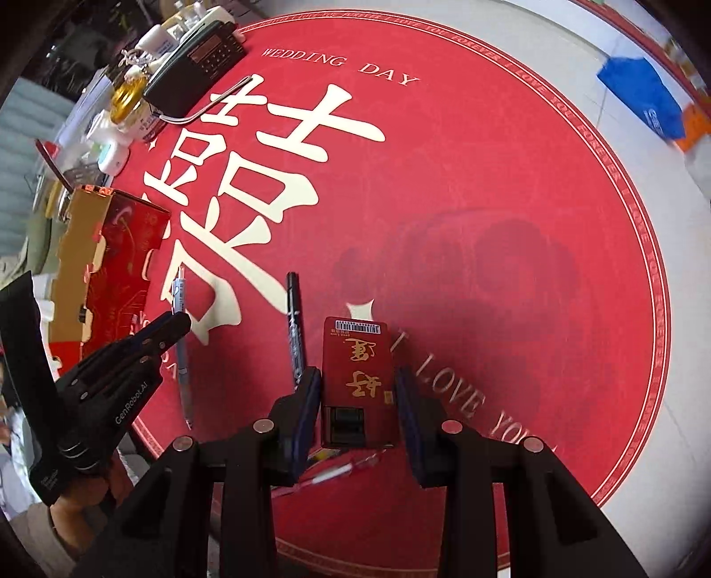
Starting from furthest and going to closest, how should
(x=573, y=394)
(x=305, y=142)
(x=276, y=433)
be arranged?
(x=305, y=142), (x=573, y=394), (x=276, y=433)

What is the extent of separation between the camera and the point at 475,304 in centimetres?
18.2

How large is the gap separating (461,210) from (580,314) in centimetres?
12.5

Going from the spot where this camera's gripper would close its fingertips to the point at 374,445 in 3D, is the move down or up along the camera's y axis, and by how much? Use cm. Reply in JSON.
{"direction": "down", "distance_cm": 1.7}

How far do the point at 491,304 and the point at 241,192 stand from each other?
0.795 ft

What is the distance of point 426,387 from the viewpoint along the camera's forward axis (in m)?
0.19

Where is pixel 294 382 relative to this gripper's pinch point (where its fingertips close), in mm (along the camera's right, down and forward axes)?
(-53, 26, 80)

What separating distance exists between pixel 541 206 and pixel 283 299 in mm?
222

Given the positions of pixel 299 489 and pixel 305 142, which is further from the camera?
pixel 305 142

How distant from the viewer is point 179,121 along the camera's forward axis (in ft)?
0.86

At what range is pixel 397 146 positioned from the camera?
20.1cm

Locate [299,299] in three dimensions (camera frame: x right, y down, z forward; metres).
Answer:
(-0.046, -0.003, 0.211)

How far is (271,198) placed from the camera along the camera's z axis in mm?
225

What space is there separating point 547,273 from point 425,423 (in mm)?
164

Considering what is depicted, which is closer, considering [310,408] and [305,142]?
[310,408]

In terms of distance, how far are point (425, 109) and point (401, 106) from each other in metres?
0.02

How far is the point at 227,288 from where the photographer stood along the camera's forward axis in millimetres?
231

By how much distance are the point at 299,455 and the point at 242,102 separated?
1.206 feet

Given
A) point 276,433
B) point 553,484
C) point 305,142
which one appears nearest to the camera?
point 553,484

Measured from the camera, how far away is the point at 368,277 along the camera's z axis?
0.20 meters

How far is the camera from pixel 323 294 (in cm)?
20.8

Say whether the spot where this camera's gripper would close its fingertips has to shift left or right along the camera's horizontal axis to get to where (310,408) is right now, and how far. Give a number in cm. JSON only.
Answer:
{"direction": "left", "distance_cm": 1.7}

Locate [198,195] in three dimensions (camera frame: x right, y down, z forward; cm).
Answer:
(-17.8, -12.1, 25.1)

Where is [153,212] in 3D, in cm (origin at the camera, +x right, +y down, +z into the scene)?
(-23.3, -10.3, 23.4)

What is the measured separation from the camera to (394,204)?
19.9cm

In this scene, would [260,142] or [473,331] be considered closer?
[473,331]

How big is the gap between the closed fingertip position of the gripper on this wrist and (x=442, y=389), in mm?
84
